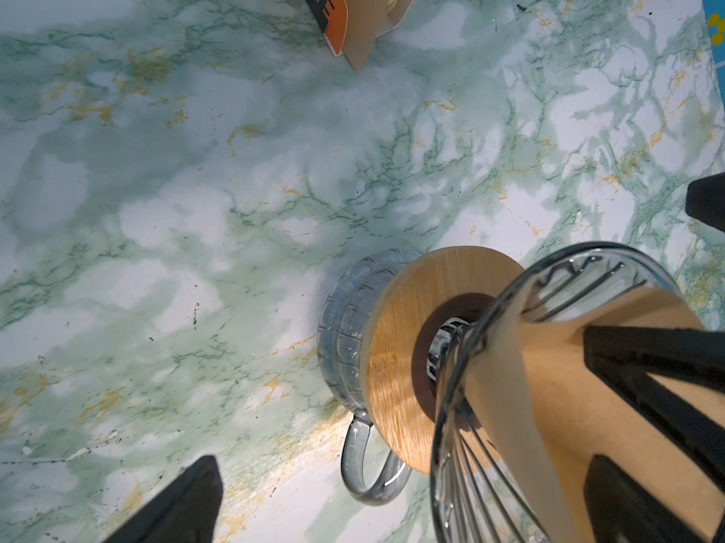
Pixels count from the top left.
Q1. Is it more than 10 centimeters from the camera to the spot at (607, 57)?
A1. yes

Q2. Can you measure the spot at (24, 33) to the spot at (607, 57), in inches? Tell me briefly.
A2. The 3D distance between the spot at (24, 33) and the spot at (607, 57) comes to 16.4 inches.

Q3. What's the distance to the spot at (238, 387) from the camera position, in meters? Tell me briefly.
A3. The spot at (238, 387) has a depth from the camera of 0.248 meters.

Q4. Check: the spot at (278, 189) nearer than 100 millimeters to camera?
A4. no

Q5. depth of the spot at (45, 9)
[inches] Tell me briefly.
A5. Seen from the camera, the spot at (45, 9) lies at a depth of 8.3 inches.

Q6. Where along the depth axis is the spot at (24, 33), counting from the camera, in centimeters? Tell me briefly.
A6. In camera coordinates, the spot at (24, 33) has a depth of 20.9 centimeters.

